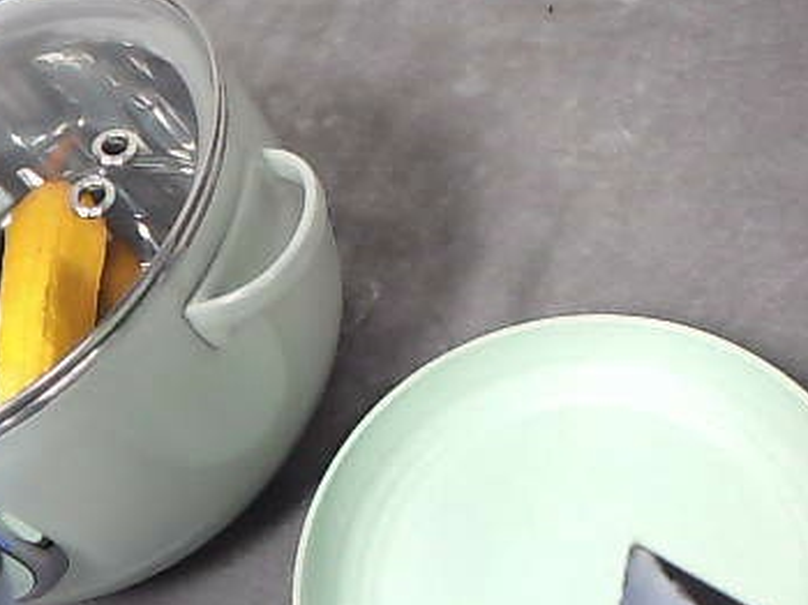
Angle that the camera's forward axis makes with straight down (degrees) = 39
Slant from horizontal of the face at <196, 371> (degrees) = 87
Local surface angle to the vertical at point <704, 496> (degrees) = 85
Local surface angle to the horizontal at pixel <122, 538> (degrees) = 89
